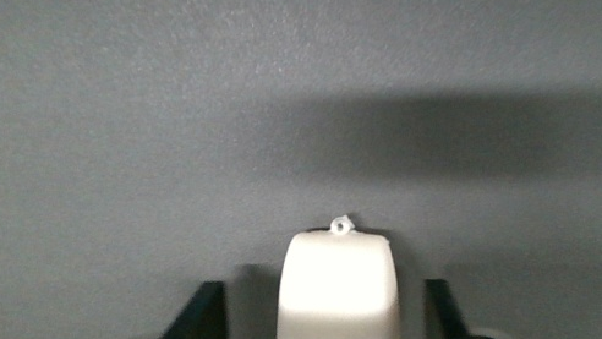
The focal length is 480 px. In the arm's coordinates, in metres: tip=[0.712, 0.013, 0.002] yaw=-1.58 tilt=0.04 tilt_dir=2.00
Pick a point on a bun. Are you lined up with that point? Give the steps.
Bun: at (339, 321)
Spot straight below the gripper: (326, 321)
Error right in the image ≈ 0.007 m
Error up in the image ≈ 0.015 m
Image right, in the arm's axes = (cos(yaw), sin(yaw)) = (cos(-1.58), sin(-1.58)) = (-0.009, -1.000)
Image up, in the arm's axes = (-sin(yaw), cos(yaw)) = (1.000, -0.009)
Move = error right × image right + error up × image up = 0.007 × (-0.009, -1.000) + 0.015 × (1.000, -0.009) = (0.015, -0.007) m
Goal = tip + move = (0.712, 0.013) + (0.015, -0.007) = (0.727, 0.006) m
Length of the move = √(0.015² + (-0.007)²) = 0.017 m
Lined up (within 0.02 m)? 0.017 < 0.02, so yes
